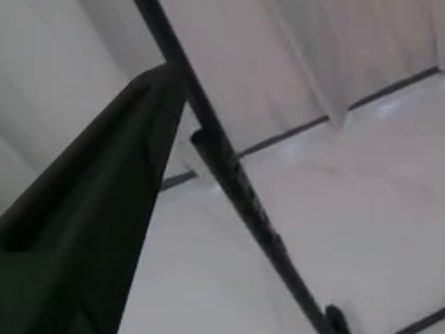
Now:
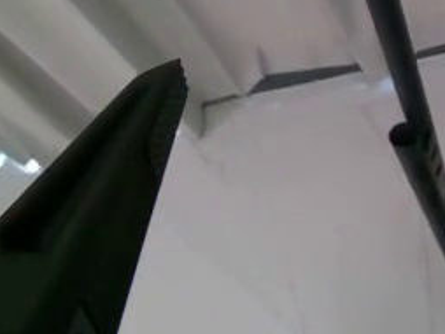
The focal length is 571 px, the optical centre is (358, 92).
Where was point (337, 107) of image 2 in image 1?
[179, 212]
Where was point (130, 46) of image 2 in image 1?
out of view
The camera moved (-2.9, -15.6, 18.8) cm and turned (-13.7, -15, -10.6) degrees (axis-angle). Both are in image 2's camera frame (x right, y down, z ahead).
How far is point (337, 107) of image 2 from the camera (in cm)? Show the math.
Same point in image 1: (179, 212)
Lens distortion: small
Corrected for the turn = (179, 212) rotated by (13.7, 15, 10.6) degrees = (330, 52)
Shift in y = 52 − 107 = -55 px
Pixels from centre = 52 − 92 = -40 px
Depth = (focal length × move down − pixels from centre × move ahead) / shift = (571 × (-15.6) − (-40) × 18.8) / (-55) = (-8907.6 − (-752)) / (-55) = -8155.6 / (-55) = 148.3 cm
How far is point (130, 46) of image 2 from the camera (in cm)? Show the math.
Same point in image 1: out of view, so can't triangulate
Estimated depth ≈ 138.4 cm
